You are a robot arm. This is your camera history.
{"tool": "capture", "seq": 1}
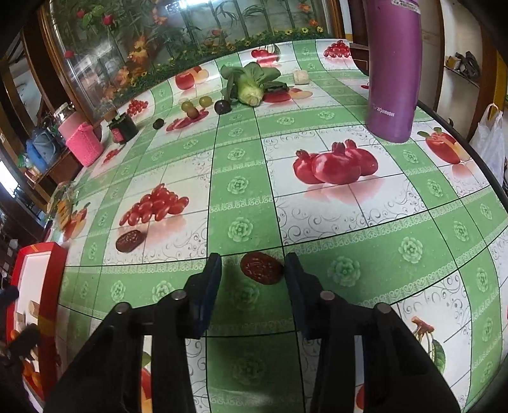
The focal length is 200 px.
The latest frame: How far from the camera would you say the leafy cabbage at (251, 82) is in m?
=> From where the picture was taken, the leafy cabbage at (251, 82) is about 0.277 meters away.
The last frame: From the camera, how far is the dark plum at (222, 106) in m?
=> The z-distance from the camera to the dark plum at (222, 106) is 0.287 meters.
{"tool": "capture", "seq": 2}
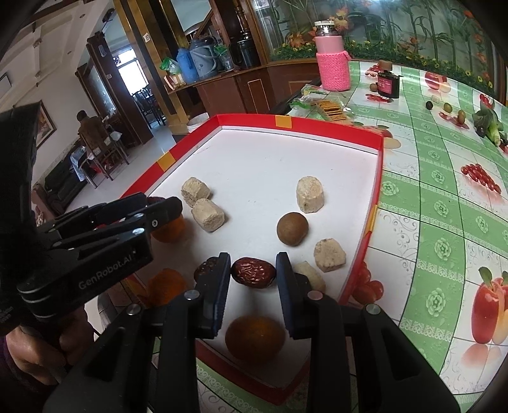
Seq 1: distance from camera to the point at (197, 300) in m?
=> The distance from the camera to the point at (197, 300) is 0.079 meters.
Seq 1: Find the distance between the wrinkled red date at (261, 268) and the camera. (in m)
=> The photo places the wrinkled red date at (261, 268) at a depth of 0.116 meters.
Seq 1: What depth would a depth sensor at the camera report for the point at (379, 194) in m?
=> In camera coordinates, the point at (379, 194) has a depth of 0.142 meters.
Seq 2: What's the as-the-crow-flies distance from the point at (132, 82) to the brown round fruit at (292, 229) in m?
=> The point at (132, 82) and the brown round fruit at (292, 229) are 4.840 meters apart.
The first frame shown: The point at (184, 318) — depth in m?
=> From the look of it, the point at (184, 318) is 0.071 meters from the camera.
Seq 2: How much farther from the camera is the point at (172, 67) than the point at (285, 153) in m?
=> The offset in depth of the point at (172, 67) relative to the point at (285, 153) is 1.073 meters.
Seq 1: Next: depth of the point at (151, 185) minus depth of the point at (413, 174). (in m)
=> The extra depth of the point at (151, 185) over the point at (413, 174) is 0.076 meters.
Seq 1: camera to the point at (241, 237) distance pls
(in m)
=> The point at (241, 237) is at a depth of 0.149 meters.
